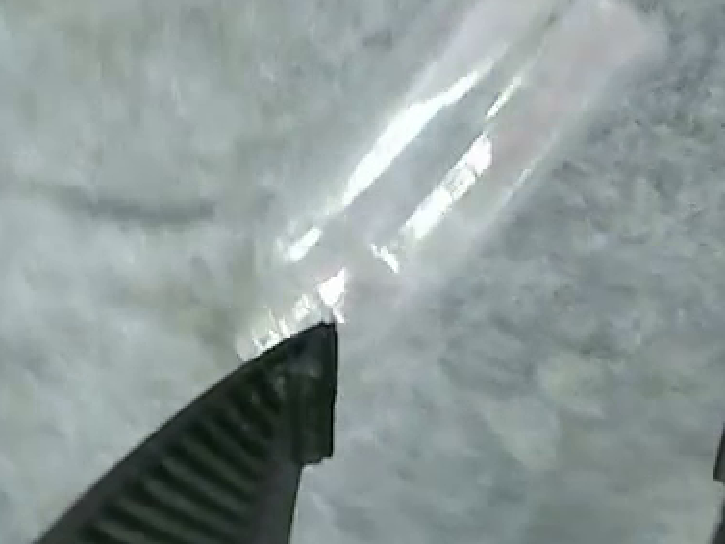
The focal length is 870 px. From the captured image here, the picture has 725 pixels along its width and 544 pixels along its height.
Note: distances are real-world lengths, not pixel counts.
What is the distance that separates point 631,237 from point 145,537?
0.484 feet

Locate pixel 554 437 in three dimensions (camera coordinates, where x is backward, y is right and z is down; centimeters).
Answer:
(-23.7, 5.2, 4.5)

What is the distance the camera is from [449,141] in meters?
0.202

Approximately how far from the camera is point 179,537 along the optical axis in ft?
0.316

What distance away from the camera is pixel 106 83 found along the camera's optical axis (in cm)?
20.5

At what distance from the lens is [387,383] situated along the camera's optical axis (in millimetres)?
235

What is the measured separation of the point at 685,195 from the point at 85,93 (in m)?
0.144

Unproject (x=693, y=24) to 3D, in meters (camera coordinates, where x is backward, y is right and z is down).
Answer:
(-0.184, 0.072, -0.054)

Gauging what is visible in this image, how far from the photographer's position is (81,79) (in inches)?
8.08

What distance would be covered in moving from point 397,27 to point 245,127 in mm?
44

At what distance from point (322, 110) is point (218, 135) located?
0.086 feet

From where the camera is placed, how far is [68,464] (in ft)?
0.848

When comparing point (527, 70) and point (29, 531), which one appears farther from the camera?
point (29, 531)

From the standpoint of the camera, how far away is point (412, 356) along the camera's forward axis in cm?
23.0

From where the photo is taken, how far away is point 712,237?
20.5 centimetres

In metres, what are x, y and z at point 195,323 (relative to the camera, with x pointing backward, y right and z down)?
(-0.233, -0.044, 0.014)

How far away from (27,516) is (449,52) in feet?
0.611

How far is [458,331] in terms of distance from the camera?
0.225m

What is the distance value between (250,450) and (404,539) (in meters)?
0.160
